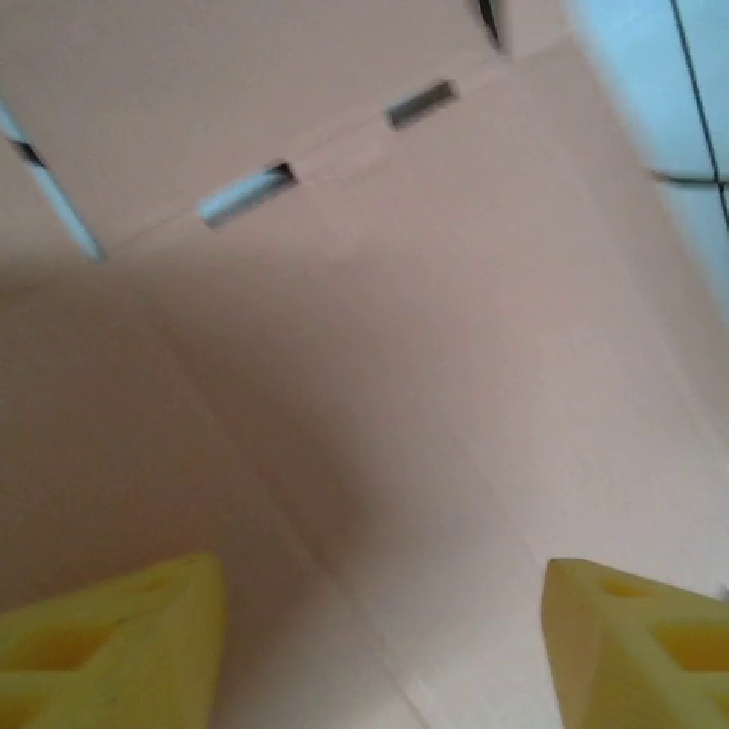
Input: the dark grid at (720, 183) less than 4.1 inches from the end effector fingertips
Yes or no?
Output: no
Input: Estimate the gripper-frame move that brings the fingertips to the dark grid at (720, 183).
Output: right: 4.7 inches, up: 1.5 inches, forward: 5.9 inches
